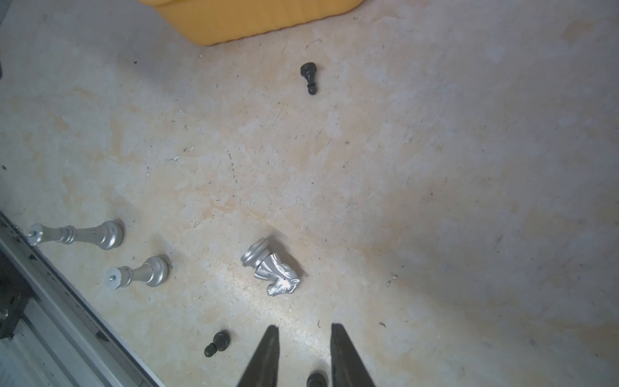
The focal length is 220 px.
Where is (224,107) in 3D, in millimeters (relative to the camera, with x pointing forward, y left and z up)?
(233, 88, 95)

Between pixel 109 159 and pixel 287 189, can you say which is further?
pixel 109 159

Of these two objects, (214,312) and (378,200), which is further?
(214,312)

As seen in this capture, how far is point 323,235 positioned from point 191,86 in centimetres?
21.7

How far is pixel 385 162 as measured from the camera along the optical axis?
7.28 inches

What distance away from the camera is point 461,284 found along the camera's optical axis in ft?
0.531

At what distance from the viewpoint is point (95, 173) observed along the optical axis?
0.272 metres

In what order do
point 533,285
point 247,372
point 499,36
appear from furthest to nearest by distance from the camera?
point 499,36, point 533,285, point 247,372

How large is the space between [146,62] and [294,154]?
231mm

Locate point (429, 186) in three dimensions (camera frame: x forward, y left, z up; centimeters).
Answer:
(17.4, -9.9, 1.2)

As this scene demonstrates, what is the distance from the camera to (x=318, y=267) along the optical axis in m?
0.190

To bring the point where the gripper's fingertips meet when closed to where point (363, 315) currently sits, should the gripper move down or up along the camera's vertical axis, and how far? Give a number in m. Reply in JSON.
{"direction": "down", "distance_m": 0.035}

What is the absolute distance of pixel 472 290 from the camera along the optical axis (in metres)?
0.160

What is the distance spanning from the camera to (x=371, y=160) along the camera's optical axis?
18.8 centimetres

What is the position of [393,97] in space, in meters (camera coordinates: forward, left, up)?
(0.189, -0.076, 0.085)

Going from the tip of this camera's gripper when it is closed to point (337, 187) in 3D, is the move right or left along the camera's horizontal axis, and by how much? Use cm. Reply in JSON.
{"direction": "right", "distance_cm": 2.7}

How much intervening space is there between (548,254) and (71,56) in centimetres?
57.3

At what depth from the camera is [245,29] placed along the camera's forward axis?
0.717 ft

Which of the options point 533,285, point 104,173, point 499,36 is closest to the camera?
point 533,285

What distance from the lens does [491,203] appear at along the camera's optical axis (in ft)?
0.533

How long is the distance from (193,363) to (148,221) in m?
0.146

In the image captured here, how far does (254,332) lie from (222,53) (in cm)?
27.3

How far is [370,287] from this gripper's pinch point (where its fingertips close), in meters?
0.099

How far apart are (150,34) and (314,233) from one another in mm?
313

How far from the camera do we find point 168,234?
23.4 cm

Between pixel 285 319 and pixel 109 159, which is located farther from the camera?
pixel 109 159

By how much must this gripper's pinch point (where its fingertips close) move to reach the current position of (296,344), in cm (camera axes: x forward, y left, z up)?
(9.3, 0.9, -6.4)
